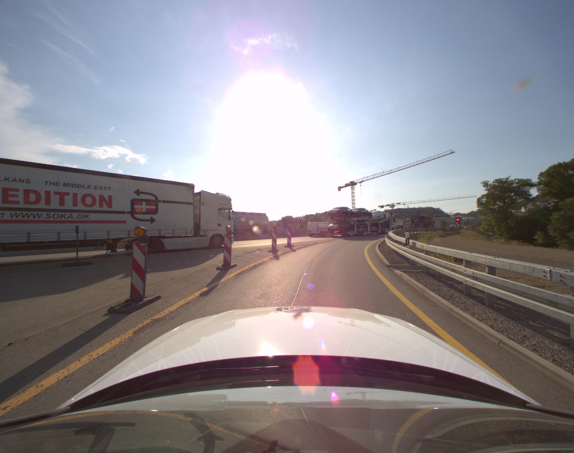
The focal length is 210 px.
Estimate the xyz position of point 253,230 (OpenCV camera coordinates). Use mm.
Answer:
(-5124, 653, 29025)

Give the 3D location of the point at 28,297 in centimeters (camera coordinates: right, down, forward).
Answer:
(-548, 149, 449)

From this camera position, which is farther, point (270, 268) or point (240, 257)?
point (240, 257)

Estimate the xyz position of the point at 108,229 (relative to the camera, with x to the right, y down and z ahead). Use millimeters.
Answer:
(-8692, 191, 10211)

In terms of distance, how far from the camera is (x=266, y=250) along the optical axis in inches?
506

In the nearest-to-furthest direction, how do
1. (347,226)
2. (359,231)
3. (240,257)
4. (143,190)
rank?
(240,257) → (143,190) → (347,226) → (359,231)

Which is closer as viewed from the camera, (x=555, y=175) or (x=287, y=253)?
(x=287, y=253)

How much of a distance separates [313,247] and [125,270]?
10343 mm

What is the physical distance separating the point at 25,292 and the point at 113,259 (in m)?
5.21

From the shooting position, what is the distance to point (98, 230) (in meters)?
9.95

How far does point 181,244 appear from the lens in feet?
40.8

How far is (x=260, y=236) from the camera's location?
2496cm

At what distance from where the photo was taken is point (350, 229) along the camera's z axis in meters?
28.7

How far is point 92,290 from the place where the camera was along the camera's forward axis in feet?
16.6

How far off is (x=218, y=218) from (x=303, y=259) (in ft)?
24.6

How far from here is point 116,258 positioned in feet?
33.0

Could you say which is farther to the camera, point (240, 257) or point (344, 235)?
point (344, 235)

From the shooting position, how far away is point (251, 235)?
79.0 feet

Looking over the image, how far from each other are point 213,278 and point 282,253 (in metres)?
5.60

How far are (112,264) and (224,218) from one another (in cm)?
786

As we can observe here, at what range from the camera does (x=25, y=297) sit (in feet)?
14.7

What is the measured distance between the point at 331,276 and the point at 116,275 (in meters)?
6.45

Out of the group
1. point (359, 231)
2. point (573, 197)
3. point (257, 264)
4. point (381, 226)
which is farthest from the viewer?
point (573, 197)
